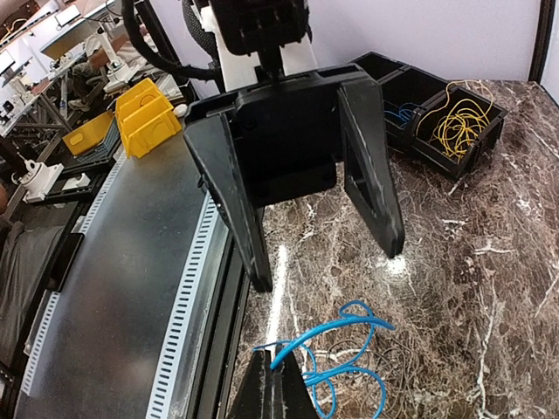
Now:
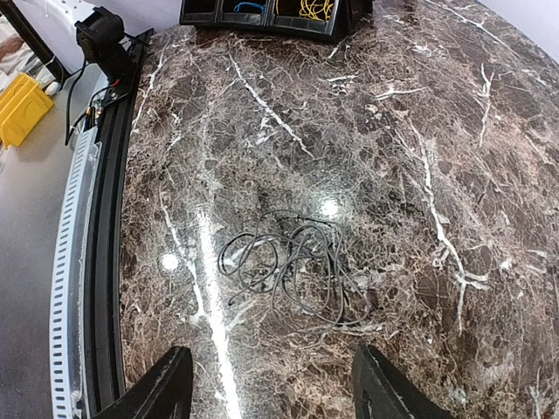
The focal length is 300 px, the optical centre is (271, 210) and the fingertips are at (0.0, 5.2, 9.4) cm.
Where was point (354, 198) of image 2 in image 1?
[433, 337]
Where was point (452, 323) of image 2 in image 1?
out of view
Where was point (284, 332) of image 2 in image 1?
[357, 416]
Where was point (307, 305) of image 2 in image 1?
[378, 403]
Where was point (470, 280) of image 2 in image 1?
[486, 416]
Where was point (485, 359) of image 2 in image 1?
out of view
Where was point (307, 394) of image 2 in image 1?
out of view
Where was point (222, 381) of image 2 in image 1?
out of view
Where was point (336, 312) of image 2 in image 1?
[395, 412]
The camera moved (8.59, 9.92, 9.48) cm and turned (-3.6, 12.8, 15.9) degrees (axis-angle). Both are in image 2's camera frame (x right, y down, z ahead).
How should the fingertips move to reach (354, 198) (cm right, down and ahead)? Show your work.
Same point in image 1: (433, 337)
Lens distortion: too large to triangulate
Depth by eye ≈ 27.6 cm
Right of the camera ≈ 7.8 cm
Down from the camera ≈ -1.1 cm
From the fingertips = (right, down, depth) - fingertips = (7.8, -1.1, 27.6) - (0.0, 5.2, 9.4) = (7.8, -6.3, 18.2) cm
Is that point where the fingertips would close? no
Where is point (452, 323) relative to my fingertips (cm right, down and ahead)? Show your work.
Same point in image 1: out of view, so can't triangulate
Depth by eye ≈ 20.1 cm
Right of the camera ≈ 14.8 cm
Down from the camera ≈ 9.2 cm
From the fingertips = (right, down, depth) - fingertips = (14.8, 9.2, 20.1) - (0.0, 5.2, 9.4) = (14.8, 4.0, 10.7) cm
Is that point where the fingertips would close? no
